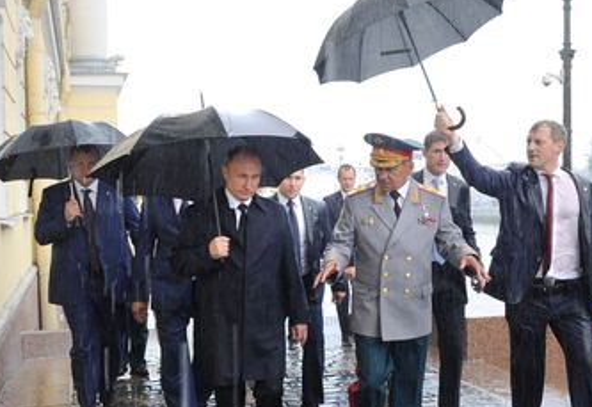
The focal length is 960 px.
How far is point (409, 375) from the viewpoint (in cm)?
509

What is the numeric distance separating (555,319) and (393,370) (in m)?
0.92

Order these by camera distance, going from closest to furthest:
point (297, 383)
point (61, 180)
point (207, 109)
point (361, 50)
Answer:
1. point (207, 109)
2. point (361, 50)
3. point (61, 180)
4. point (297, 383)

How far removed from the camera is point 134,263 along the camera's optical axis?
247 inches

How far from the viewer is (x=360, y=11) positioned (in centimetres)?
526

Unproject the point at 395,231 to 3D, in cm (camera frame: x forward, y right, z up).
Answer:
(506, 53, -15)

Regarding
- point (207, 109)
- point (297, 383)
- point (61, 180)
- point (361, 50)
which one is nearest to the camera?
point (207, 109)

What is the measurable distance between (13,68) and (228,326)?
22.5 feet

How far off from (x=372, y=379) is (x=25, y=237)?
727 cm

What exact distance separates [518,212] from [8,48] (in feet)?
21.3

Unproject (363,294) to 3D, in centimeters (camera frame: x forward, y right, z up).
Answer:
(510, 36, -48)

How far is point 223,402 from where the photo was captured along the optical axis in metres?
4.90

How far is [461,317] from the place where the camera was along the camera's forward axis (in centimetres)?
587

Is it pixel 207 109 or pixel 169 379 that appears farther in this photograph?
pixel 169 379

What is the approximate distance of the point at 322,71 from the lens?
5463mm

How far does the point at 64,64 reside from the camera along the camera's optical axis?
23084 millimetres

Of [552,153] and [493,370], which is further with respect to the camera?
[493,370]

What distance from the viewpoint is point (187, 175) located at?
5.00 meters

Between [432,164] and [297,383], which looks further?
[297,383]

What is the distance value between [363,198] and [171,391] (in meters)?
1.80

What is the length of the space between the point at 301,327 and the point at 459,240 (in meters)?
1.05

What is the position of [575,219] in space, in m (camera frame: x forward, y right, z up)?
(5.18, 1.51, -0.09)

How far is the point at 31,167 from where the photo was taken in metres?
6.31
